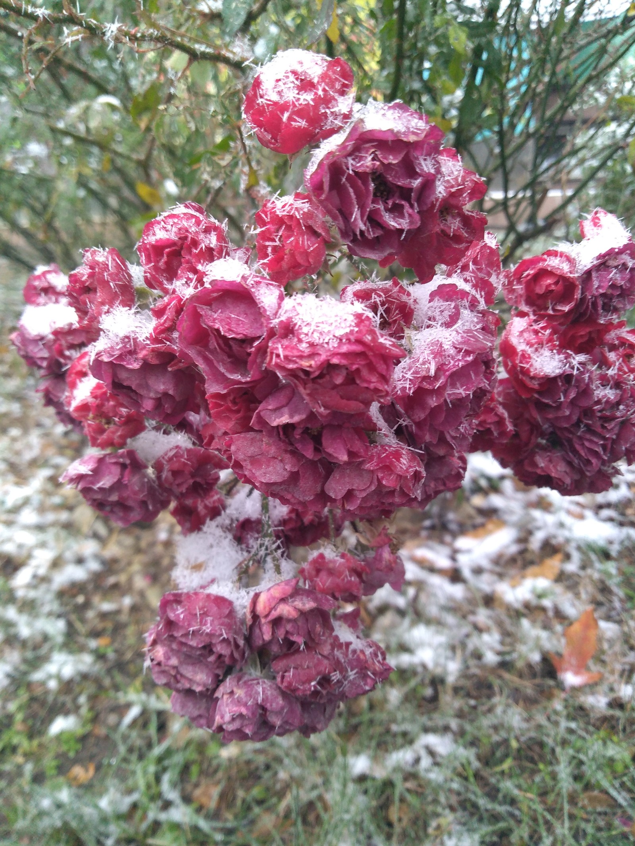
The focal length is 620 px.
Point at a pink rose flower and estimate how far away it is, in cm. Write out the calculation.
Pixel: (396, 190)
Edge pixels: (337, 136), (464, 251)
Apparent size = √((464 - 337)² + (251 - 136)²) = 171 px
Actual size ≈ 4.8 cm
Depth = focal length · actual size / apparent size = 620 · 4.8 / 171 = 17.4 cm
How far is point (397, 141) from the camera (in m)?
0.169
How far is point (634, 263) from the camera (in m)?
0.215
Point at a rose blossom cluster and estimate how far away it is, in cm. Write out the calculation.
Pixel: (271, 639)
Edge pixels: (156, 683), (401, 584)
Apparent size = √((401 - 156)² + (683 - 584)²) = 264 px
Actual size ≈ 10.1 cm
Depth = focal length · actual size / apparent size = 620 · 10.1 / 264 = 23.7 cm
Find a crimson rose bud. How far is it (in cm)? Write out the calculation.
Pixel: (299, 100)
Edge pixels: (253, 129), (350, 68)
Apparent size = √((350 - 253)² + (129 - 68)²) = 115 px
Actual size ≈ 3.6 cm
Depth = focal length · actual size / apparent size = 620 · 3.6 / 115 = 19.4 cm
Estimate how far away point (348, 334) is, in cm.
15.9
